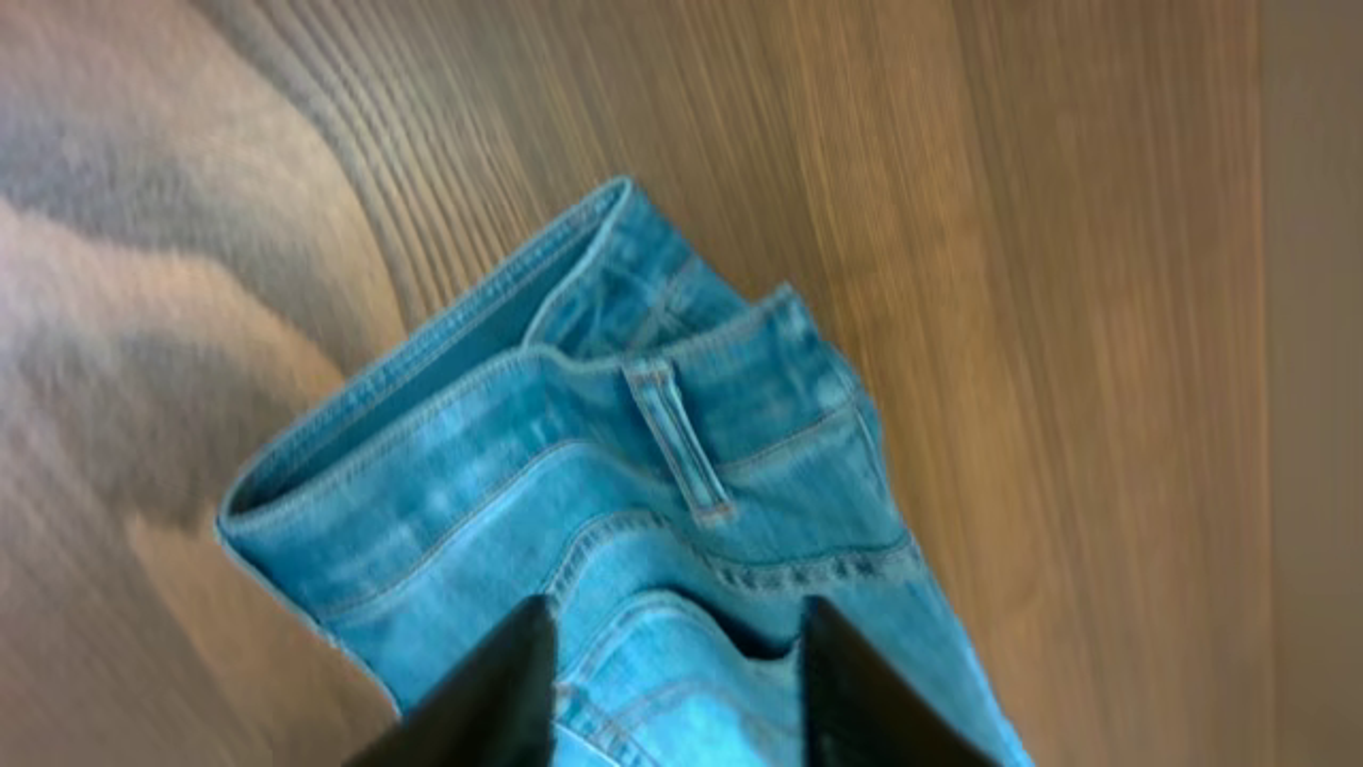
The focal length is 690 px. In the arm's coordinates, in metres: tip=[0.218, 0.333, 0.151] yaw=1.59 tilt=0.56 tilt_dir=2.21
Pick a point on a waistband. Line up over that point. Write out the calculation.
Waistband: pixel (499, 390)
Going straight down, the gripper lands at: (470, 426)
Offset right in the picture: about 0.010 m
Offset up in the picture: about 0.011 m
Picture right, in the arm's axes = (cos(yaw), sin(yaw)) = (cos(1.59), sin(1.59)) = (-0.019, 1.000)
Picture up, in the arm's axes = (-sin(yaw), cos(yaw)) = (-1.000, -0.019)
Move = offset right * picture right + offset up * picture up = 0.010 * (-0.019, 1.000) + 0.011 * (-1.000, -0.019) = (-0.011, 0.010) m
Target = tip + move = (0.218, 0.333) + (-0.011, 0.010) = (0.207, 0.343) m
Distance to move = sqrt((-0.011)^2 + 0.010^2) = 0.015 m
Lined up before moving (within 0.02 m)? 0.015 < 0.02, so yes
